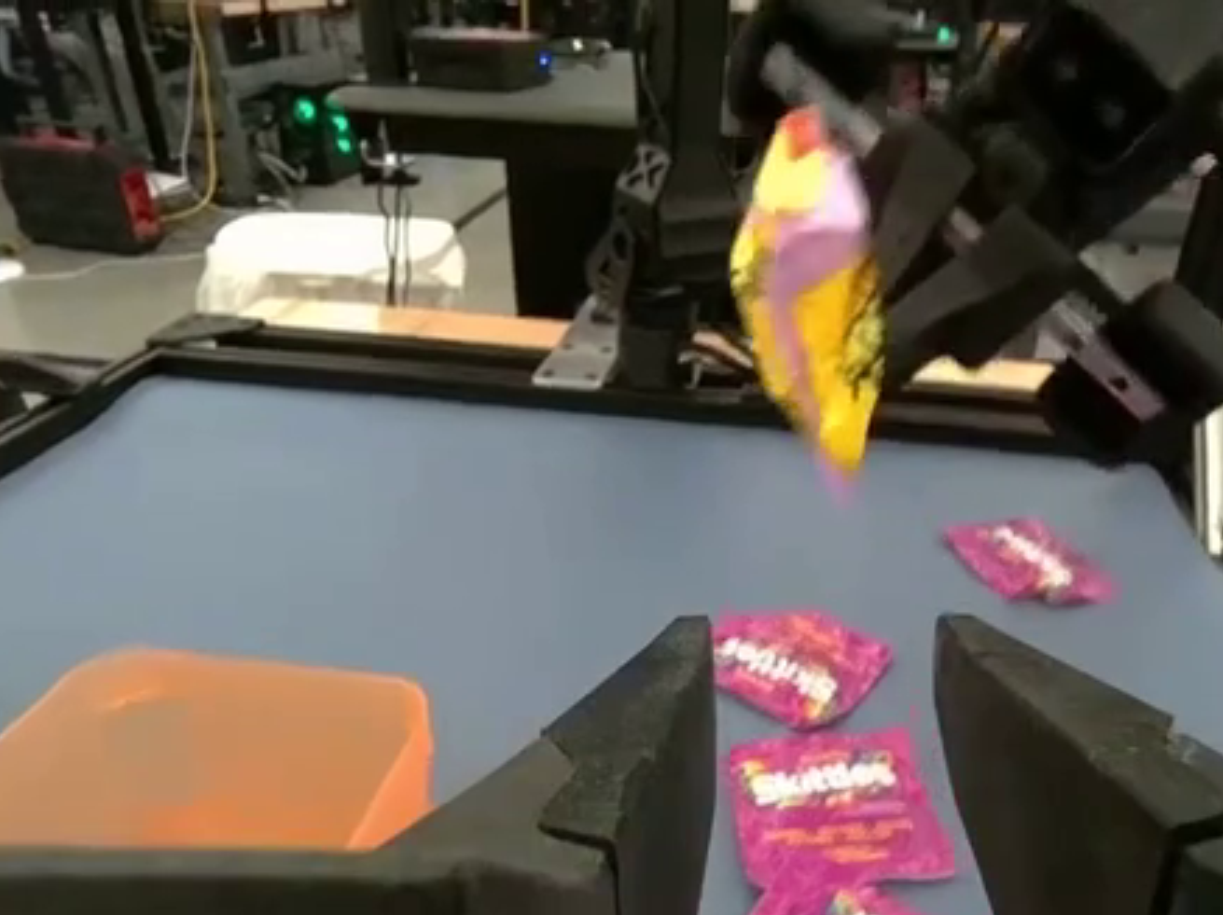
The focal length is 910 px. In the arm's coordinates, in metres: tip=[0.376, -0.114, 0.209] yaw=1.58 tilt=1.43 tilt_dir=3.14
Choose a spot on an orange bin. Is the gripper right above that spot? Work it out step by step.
Orange bin: pixel (180, 751)
Going straight down, the gripper lands: below the image
Offset right in the image ≈ -0.199 m
Offset up in the image ≈ 0.160 m
Image right, in the arm's axes = (cos(yaw), sin(yaw)) = (cos(1.58), sin(1.58)) = (-0.009, 1.000)
Image up, in the arm's axes = (-sin(yaw), cos(yaw)) = (-1.000, -0.009)
Move = offset right × image right + offset up × image up = -0.199 × (-0.009, 1.000) + 0.160 × (-1.000, -0.009) = (-0.158, -0.200) m
Target = tip + move = (0.376, -0.114) + (-0.158, -0.200) = (0.218, -0.314) m
Length of the move = √((-0.158)² + (-0.200)²) = 0.255 m
Lined up (within 0.02 m)? 0.255 ≥ 0.02, so no
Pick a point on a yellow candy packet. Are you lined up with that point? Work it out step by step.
Yellow candy packet: pixel (801, 264)
Going straight down, the gripper lands: below the image
Offset right in the image ≈ 0.002 m
Offset up in the image ≈ 0.115 m
Image right, in the arm's axes = (cos(yaw), sin(yaw)) = (cos(1.58), sin(1.58)) = (-0.009, 1.000)
Image up, in the arm's axes = (-sin(yaw), cos(yaw)) = (-1.000, -0.009)
Move = offset right × image right + offset up × image up = 0.002 × (-0.009, 1.000) + 0.115 × (-1.000, -0.009) = (-0.115, 0.001) m
Target = tip + move = (0.376, -0.114) + (-0.115, 0.001) = (0.261, -0.113) m
Length of the move = √((-0.115)² + 0.001²) = 0.115 m
Lined up (within 0.02 m)? 0.115 ≥ 0.02, so no
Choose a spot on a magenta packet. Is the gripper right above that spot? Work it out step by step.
Magenta packet: pixel (838, 824)
Going straight down, the gripper lands: below the image
Offset right in the image ≈ 0.046 m
Offset up in the image ≈ 0.164 m
Image right, in the arm's axes = (cos(yaw), sin(yaw)) = (cos(1.58), sin(1.58)) = (-0.009, 1.000)
Image up, in the arm's axes = (-sin(yaw), cos(yaw)) = (-1.000, -0.009)
Move = offset right × image right + offset up × image up = 0.046 × (-0.009, 1.000) + 0.164 × (-1.000, -0.009) = (-0.164, 0.045) m
Target = tip + move = (0.376, -0.114) + (-0.164, 0.045) = (0.212, -0.069) m
Length of the move = √((-0.164)² + 0.045²) = 0.170 m
Lined up (within 0.02 m)? 0.170 ≥ 0.02, so no
